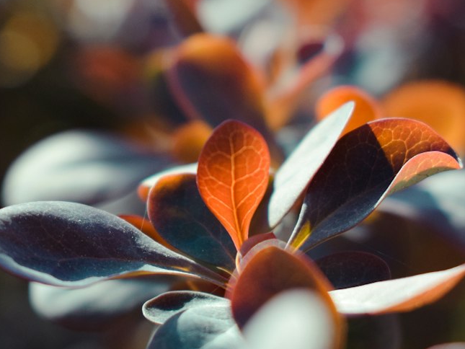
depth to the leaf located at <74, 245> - 132 millimetres
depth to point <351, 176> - 138 millimetres
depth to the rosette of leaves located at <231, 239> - 143 millimetres
